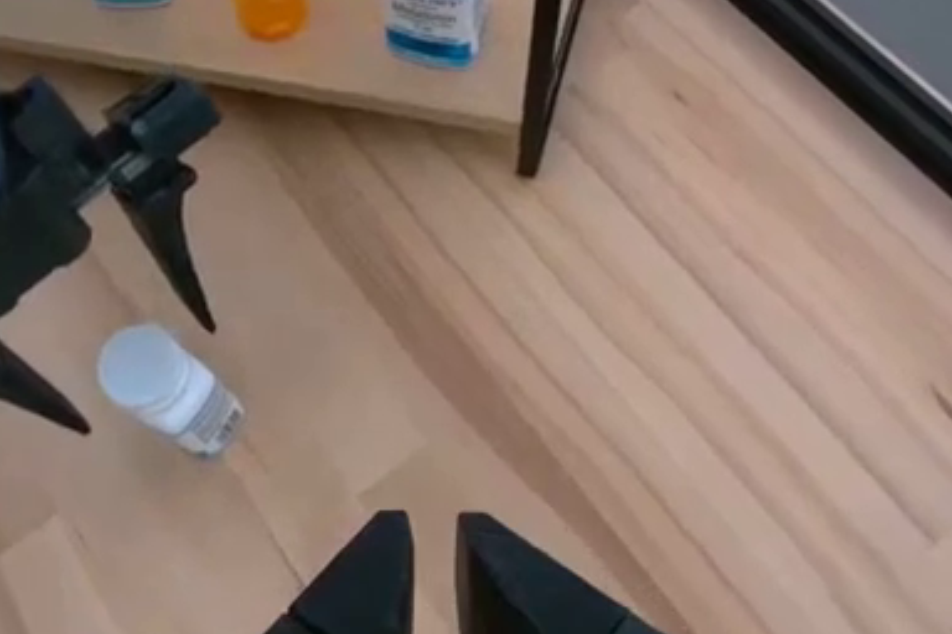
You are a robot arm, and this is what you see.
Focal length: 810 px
Q: What's the white bottle @ (x=157, y=382)'s width?
A: 38 mm
Q: So how far away from us is the blue label @ (x=437, y=53) in this picture?
A: 417 mm
Q: What distance separates the blue label @ (x=437, y=53) from the white bottle @ (x=157, y=382)?
A: 224 mm
